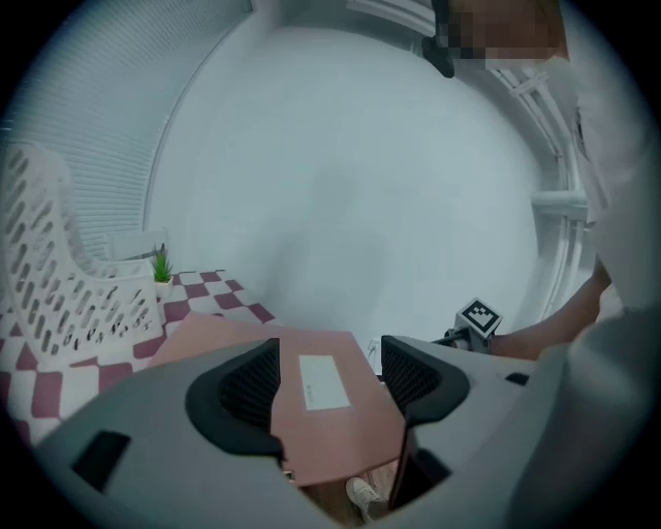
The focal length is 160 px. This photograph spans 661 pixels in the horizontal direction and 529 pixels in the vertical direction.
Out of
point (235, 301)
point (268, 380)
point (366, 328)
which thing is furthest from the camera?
point (366, 328)

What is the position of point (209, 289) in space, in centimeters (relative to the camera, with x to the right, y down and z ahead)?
(-38.7, 8.4, 40.3)

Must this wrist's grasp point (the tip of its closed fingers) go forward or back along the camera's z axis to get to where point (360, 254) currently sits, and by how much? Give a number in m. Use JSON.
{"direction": "forward", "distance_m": 0.685}

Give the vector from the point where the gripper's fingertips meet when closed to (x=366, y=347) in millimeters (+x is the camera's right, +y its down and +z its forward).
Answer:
(199, 496, 809)

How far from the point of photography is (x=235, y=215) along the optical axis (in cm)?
73.8

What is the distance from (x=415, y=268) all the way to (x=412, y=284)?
0.322 feet

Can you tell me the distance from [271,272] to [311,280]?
0.225m

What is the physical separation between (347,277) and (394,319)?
1.314 ft

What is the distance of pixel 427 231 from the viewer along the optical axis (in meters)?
0.771

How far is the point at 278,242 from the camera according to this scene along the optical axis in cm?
77.7

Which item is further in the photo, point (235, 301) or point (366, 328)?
point (366, 328)

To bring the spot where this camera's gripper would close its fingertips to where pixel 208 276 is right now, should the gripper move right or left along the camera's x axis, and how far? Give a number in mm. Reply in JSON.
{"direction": "left", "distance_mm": 466}

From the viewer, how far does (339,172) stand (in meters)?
0.709

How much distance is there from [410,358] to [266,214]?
2.741ft

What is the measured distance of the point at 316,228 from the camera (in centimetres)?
76.6

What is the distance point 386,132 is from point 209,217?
1.084 m

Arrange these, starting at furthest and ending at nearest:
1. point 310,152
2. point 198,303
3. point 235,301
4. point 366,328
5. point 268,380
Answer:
1. point 366,328
2. point 310,152
3. point 235,301
4. point 198,303
5. point 268,380

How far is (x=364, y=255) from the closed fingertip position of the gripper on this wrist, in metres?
0.708

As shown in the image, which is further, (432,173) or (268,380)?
(432,173)

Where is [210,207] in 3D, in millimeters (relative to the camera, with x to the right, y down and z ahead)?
(-700, -315, 716)

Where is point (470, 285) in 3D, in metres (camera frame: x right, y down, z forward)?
(0.911, 0.154, 0.838)

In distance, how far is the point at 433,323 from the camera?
0.891 m

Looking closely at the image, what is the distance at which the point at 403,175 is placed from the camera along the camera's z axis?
2.333 feet

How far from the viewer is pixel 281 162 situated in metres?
0.692

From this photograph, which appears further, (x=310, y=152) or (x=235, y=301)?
(x=310, y=152)

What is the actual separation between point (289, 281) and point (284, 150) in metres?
0.696

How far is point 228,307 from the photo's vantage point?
0.367 metres
